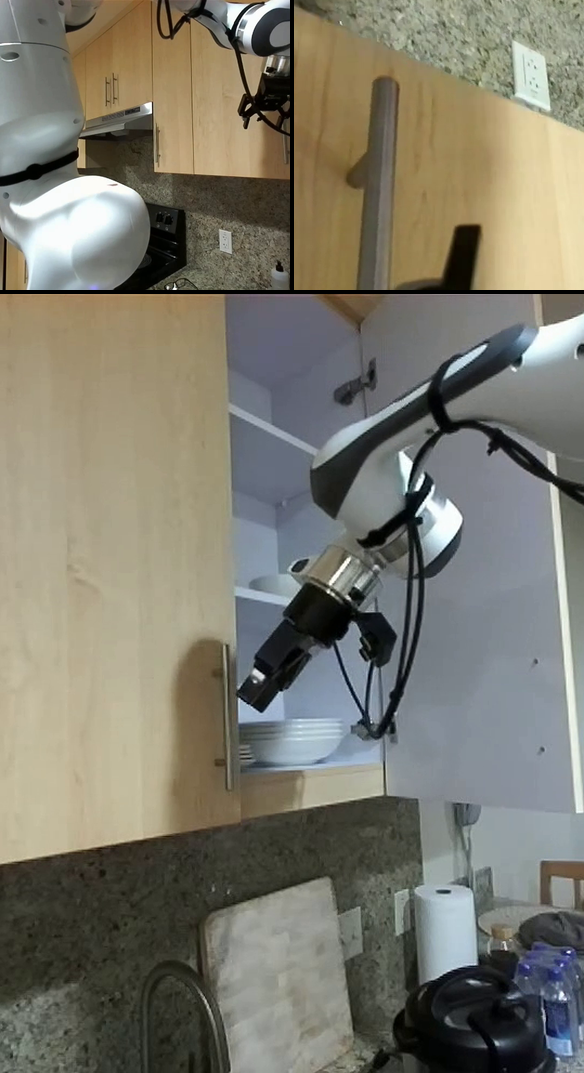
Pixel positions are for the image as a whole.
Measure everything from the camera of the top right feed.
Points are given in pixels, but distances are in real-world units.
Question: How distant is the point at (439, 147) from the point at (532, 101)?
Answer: Approximately 0.587 metres

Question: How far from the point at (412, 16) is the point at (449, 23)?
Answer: Approximately 0.061 metres

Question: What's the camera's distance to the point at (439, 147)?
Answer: Approximately 0.282 metres

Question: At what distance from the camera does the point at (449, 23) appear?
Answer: Approximately 0.836 metres

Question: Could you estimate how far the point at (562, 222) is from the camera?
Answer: Approximately 0.301 metres

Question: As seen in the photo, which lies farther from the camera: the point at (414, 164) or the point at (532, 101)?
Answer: The point at (532, 101)

